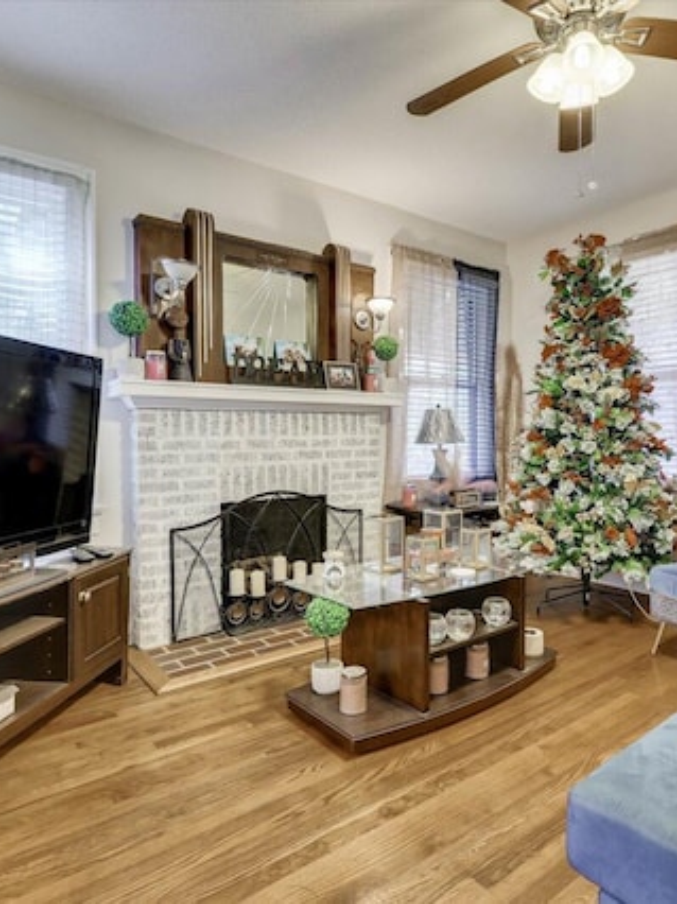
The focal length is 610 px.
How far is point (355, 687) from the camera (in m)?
2.31
